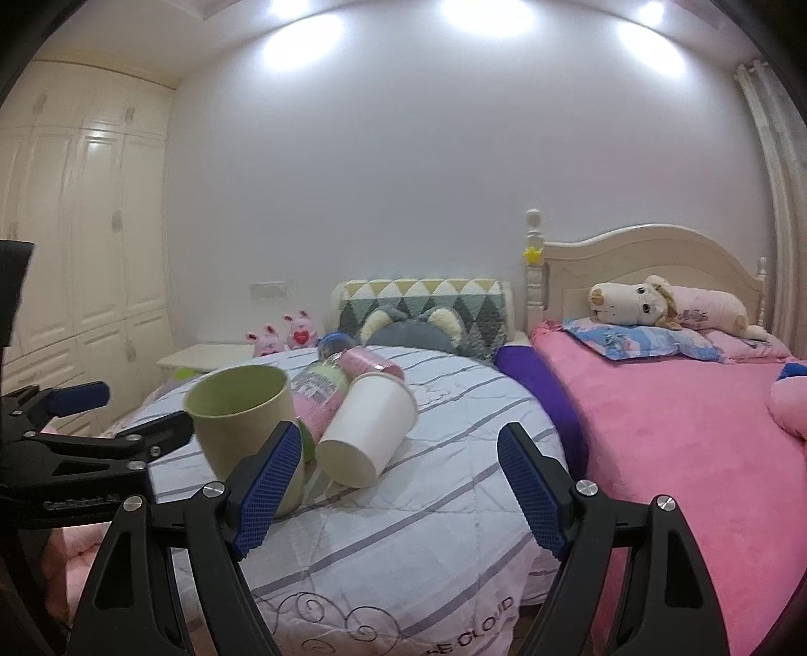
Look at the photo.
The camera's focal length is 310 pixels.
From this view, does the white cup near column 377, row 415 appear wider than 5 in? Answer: no
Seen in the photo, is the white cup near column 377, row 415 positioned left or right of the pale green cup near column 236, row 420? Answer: right
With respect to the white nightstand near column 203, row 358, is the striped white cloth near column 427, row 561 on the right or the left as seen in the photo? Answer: right
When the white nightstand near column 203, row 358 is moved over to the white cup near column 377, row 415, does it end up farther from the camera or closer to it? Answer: closer
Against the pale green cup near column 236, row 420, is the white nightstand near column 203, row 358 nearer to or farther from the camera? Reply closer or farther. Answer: farther
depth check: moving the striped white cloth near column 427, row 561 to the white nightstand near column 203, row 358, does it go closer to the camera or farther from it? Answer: farther
